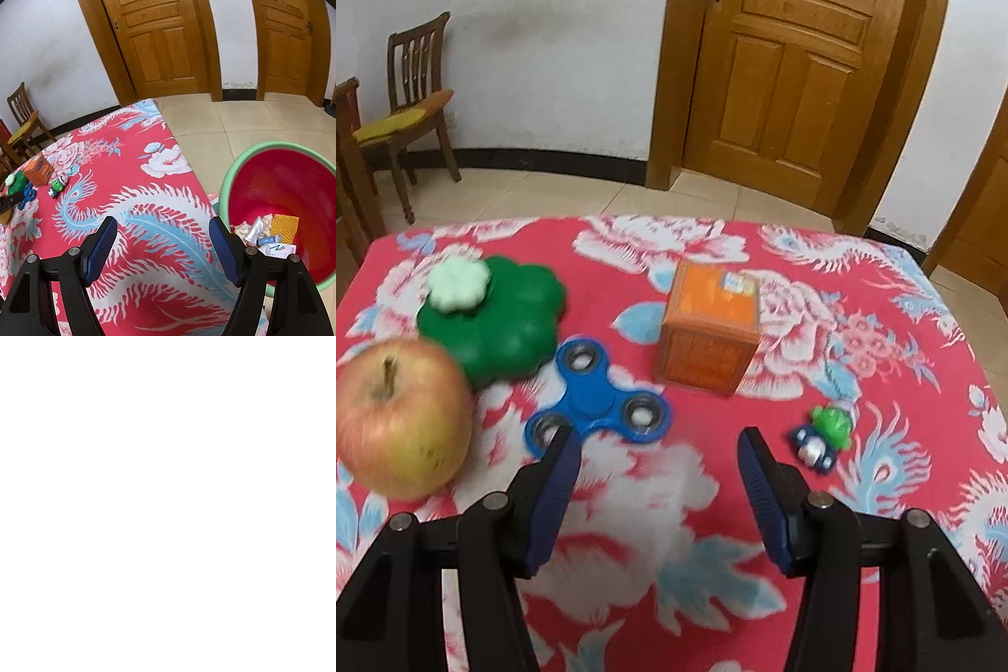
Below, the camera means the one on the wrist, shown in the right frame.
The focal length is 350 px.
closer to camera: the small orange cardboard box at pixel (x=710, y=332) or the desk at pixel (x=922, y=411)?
small orange cardboard box
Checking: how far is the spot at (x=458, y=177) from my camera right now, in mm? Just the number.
1378
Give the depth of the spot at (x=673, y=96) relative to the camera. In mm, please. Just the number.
1142
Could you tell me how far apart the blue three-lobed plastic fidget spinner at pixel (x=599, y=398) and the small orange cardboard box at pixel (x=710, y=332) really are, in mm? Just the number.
62
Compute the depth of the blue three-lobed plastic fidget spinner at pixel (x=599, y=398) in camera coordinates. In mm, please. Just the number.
163
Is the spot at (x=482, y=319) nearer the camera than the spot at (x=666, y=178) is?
Yes.
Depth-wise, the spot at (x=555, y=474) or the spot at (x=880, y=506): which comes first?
spot at (x=555, y=474)
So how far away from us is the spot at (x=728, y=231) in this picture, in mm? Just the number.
286
